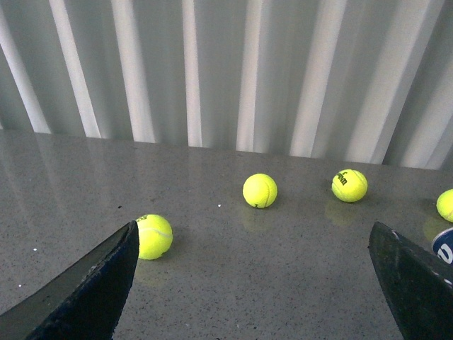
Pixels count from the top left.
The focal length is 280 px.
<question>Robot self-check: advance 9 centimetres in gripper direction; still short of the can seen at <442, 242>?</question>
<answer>yes</answer>
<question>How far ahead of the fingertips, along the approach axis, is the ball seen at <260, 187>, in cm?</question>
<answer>around 36.8 centimetres</answer>
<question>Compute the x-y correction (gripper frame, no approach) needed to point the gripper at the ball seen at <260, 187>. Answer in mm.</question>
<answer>right 55 millimetres, down 216 millimetres</answer>
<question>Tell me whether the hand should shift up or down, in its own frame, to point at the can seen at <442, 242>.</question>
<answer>down</answer>
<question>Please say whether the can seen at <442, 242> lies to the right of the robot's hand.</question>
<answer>yes</answer>
